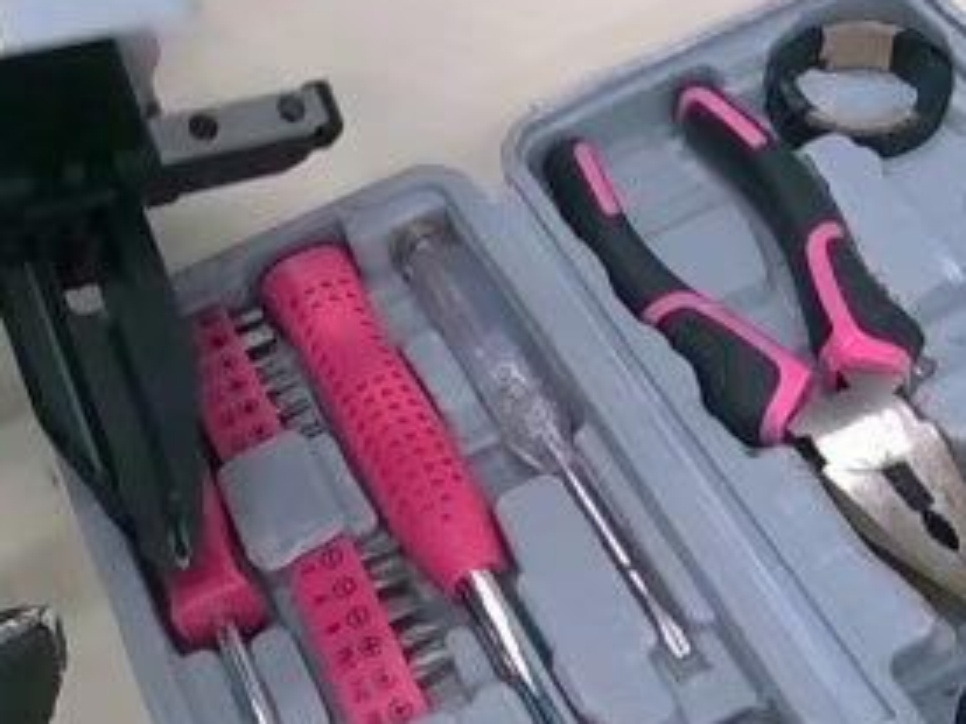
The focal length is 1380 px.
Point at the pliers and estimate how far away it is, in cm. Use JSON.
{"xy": [890, 463], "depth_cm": 28.1}
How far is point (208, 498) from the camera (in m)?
0.30
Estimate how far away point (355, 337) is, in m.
0.32
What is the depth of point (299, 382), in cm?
32.5
